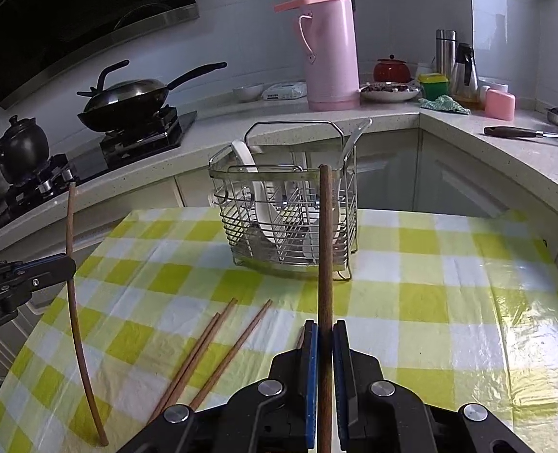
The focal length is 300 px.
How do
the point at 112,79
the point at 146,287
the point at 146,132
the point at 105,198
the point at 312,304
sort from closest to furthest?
the point at 312,304 < the point at 146,287 < the point at 105,198 < the point at 146,132 < the point at 112,79

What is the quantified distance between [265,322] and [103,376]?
8.54 inches

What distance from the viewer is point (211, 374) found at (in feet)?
0.89

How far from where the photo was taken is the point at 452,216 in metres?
0.42

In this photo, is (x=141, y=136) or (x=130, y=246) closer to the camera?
(x=130, y=246)

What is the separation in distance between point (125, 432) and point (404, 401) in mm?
296

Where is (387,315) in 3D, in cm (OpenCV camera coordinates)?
(11.5, 9.4, 29.3)

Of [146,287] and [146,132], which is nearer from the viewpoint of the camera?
[146,287]

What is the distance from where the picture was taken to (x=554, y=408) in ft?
0.47

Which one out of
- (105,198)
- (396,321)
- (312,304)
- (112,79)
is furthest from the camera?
(112,79)

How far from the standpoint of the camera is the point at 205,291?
14.72 inches

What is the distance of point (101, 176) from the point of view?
0.61 metres

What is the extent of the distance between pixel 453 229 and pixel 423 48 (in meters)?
0.79

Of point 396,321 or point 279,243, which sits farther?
point 279,243

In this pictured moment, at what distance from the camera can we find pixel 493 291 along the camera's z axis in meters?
0.28

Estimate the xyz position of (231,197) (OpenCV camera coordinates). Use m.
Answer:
(-0.053, -0.032, 0.323)

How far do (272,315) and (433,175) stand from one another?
561 millimetres

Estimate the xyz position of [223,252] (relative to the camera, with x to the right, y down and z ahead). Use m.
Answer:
(-0.083, 0.037, 0.438)

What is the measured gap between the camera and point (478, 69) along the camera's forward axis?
2.075 feet

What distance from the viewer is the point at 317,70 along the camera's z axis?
25.05 inches

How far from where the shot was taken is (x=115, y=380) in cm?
27.5

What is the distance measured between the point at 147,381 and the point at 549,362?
434mm

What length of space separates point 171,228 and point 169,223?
0.03 meters
